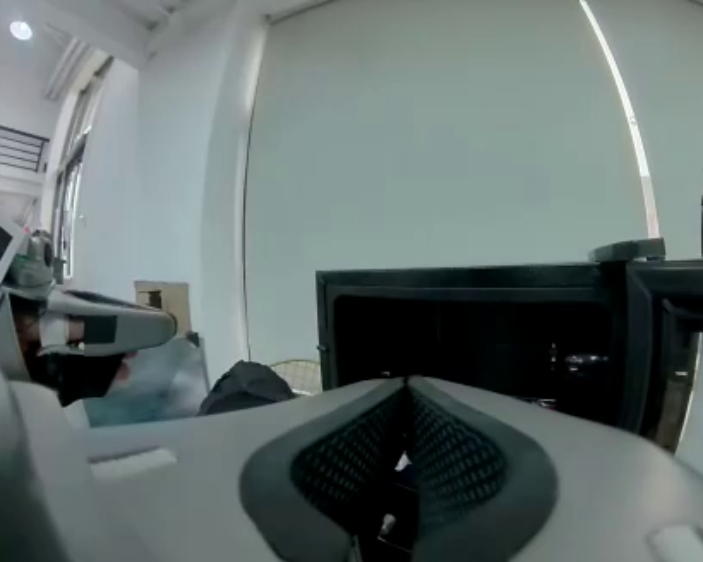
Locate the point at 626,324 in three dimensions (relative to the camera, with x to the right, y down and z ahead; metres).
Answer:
(0.175, 0.035, 0.112)

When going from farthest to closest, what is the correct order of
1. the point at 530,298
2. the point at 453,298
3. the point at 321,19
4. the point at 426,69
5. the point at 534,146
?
the point at 321,19 → the point at 426,69 → the point at 534,146 → the point at 453,298 → the point at 530,298

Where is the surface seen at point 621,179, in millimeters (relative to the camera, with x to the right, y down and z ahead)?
(945, -349, 569)

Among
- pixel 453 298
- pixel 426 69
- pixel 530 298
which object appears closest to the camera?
pixel 530 298

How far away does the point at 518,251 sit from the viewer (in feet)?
2.484

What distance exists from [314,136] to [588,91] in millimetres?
1163

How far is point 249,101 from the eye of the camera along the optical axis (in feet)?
3.944

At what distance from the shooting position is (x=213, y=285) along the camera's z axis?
3.726 ft

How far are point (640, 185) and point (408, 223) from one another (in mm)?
903

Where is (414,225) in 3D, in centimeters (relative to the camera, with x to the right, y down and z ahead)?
(22.2, -20.1, 89.9)

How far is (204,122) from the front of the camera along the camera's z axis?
1058 millimetres

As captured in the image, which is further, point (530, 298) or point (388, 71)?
point (388, 71)

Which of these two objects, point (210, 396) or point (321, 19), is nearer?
point (210, 396)

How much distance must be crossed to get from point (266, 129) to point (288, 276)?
2.400 feet

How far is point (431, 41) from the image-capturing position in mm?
806

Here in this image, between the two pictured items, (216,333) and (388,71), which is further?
(216,333)

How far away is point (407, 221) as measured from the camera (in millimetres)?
908

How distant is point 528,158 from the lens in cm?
70.9

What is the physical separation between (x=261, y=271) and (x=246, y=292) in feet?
0.463

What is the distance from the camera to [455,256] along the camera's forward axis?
2.781ft

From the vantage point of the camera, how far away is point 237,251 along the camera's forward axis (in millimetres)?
1235

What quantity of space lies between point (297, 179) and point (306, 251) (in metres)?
0.319

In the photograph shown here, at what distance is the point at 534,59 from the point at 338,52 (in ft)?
2.914
